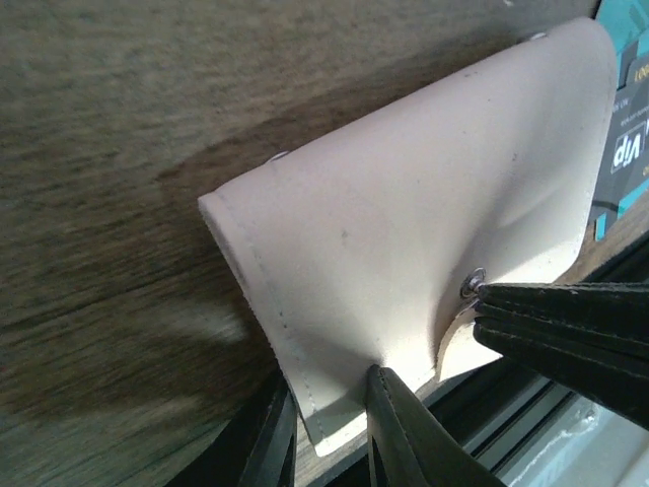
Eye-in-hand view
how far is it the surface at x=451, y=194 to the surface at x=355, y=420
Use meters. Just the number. 0.058
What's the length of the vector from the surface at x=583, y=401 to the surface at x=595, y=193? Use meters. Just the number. 0.155
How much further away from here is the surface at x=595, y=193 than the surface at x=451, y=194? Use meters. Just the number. 0.081
